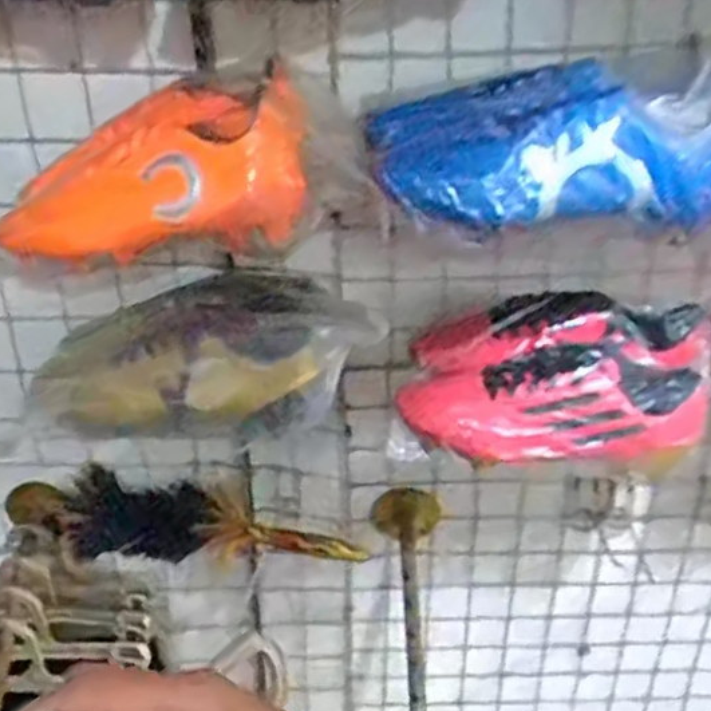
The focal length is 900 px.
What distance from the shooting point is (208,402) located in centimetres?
71.9

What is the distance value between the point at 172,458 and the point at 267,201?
0.436m

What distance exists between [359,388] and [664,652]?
547 millimetres

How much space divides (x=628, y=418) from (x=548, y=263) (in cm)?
21.0

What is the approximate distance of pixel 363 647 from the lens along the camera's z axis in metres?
1.109

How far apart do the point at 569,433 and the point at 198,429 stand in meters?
0.301

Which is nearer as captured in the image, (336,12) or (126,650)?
(336,12)

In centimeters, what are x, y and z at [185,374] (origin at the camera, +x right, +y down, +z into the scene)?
(-13.7, 1.5, 71.8)

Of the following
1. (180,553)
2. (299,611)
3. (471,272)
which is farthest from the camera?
(299,611)

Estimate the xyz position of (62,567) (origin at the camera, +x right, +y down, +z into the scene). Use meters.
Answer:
(-0.306, 0.221, 0.923)

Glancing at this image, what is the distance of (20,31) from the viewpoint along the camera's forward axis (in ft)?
2.501

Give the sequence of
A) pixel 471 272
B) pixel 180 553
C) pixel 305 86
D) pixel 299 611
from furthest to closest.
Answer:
1. pixel 299 611
2. pixel 180 553
3. pixel 471 272
4. pixel 305 86

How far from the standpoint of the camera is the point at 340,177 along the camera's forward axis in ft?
2.209

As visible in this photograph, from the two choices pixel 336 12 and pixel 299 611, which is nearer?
pixel 336 12

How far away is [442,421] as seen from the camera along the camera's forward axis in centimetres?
75.3

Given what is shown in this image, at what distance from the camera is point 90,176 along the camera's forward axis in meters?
0.641

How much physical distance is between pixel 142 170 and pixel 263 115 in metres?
0.094

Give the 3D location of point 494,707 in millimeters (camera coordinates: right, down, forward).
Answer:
(185, 468, 1175)

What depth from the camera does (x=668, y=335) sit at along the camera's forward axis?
2.489ft

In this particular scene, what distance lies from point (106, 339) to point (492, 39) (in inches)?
16.02

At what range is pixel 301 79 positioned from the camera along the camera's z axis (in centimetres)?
71.6

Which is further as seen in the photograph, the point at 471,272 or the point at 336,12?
the point at 471,272

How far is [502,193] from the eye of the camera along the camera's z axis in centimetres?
62.7
